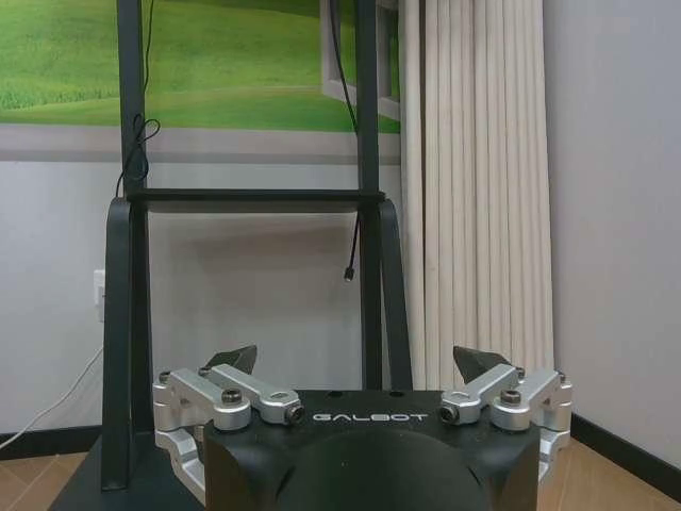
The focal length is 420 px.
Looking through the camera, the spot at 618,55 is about 0.88 meters away.
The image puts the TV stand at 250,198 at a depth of 0.78 meters.
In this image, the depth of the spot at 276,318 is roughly 1.09 meters.
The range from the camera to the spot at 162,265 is 1.03 meters.
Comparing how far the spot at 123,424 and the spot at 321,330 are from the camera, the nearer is the spot at 123,424.
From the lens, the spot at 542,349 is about 1.06 meters away.
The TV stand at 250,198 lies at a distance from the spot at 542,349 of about 0.81 meters.
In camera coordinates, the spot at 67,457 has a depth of 0.98 meters.
